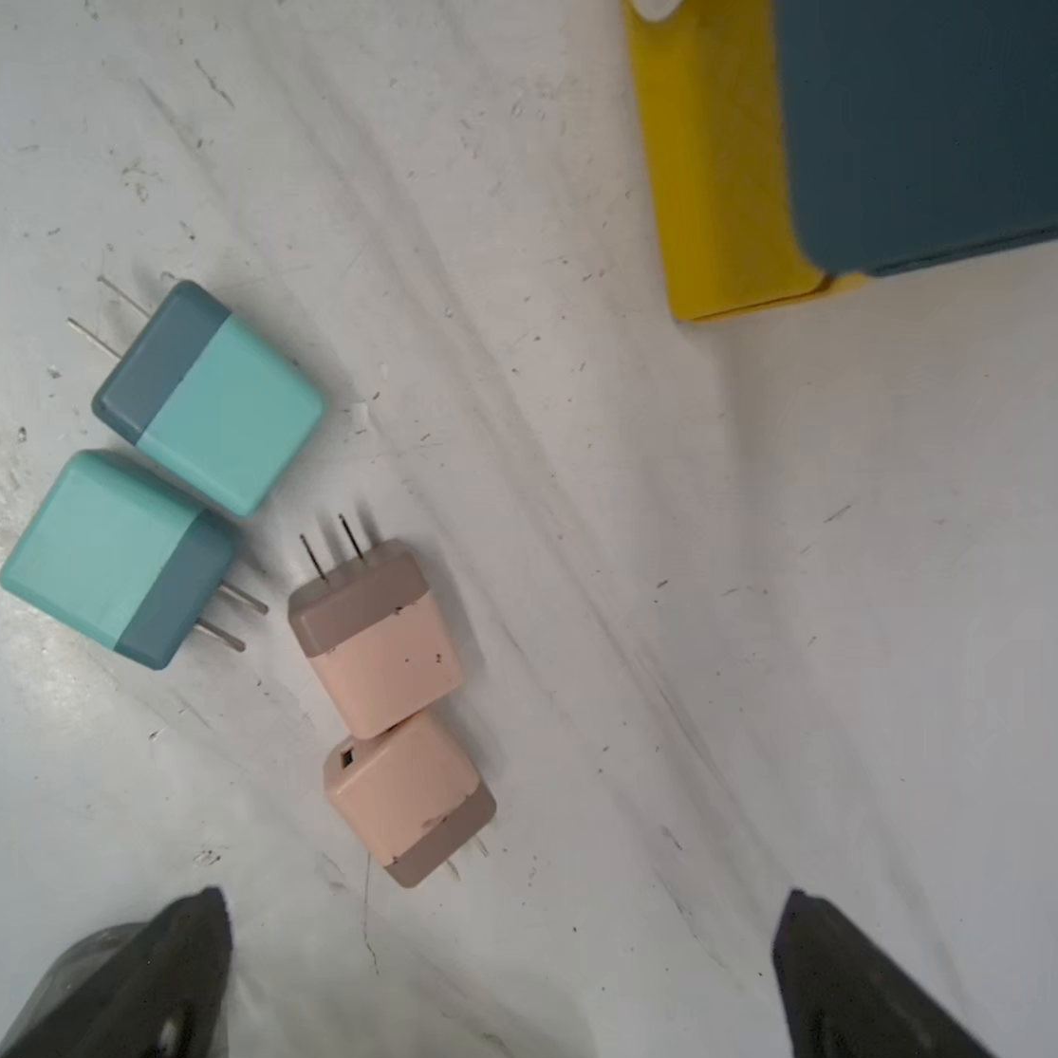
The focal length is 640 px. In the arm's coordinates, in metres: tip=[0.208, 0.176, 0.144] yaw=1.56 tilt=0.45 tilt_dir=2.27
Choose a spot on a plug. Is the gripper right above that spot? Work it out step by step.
Plug: at (365, 619)
Where the gripper would land: (387, 682)
Error right in the picture ≈ -0.006 m
Error up in the picture ≈ 0.019 m
Picture right, in the arm's axes = (cos(yaw), sin(yaw)) = (cos(1.56), sin(1.56)) = (0.011, 1.000)
Picture up, in the arm's axes = (-sin(yaw), cos(yaw)) = (-1.000, 0.011)
Move = error right · picture right + error up · picture up = -0.006 · (0.011, 1.000) + 0.019 · (-1.000, 0.011) = (-0.019, -0.006) m
Target = tip + move = (0.208, 0.176) + (-0.019, -0.006) = (0.189, 0.170) m
Length of the move = √((-0.019)² + (-0.006)²) = 0.01992 m
Lined up (within 0.02 m)? 0.01992 < 0.02, so yes
